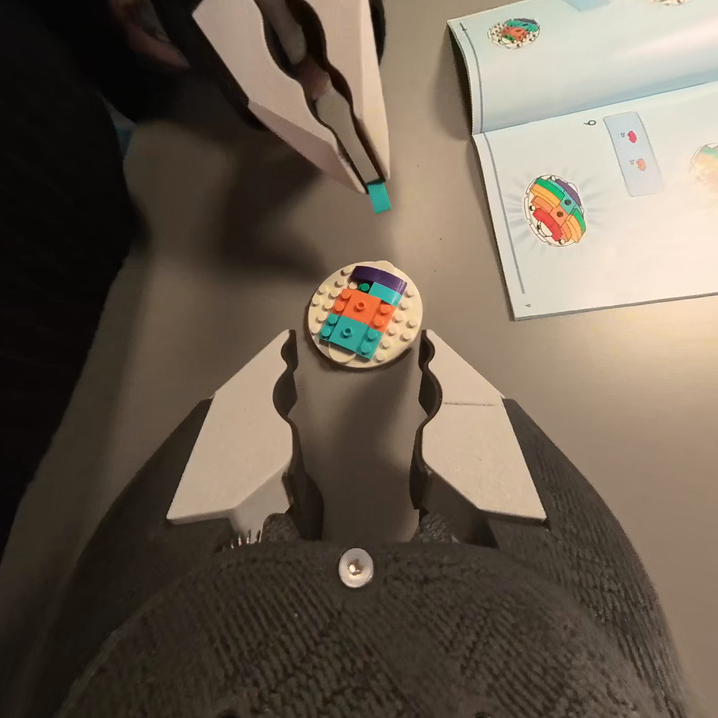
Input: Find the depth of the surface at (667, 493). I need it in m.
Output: 0.123
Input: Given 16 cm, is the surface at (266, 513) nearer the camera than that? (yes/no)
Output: Yes
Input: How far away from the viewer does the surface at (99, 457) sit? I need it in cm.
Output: 17.4
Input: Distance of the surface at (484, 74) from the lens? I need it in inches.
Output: 7.1
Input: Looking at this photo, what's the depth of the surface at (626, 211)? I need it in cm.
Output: 15.8
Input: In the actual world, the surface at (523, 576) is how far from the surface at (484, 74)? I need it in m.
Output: 0.249
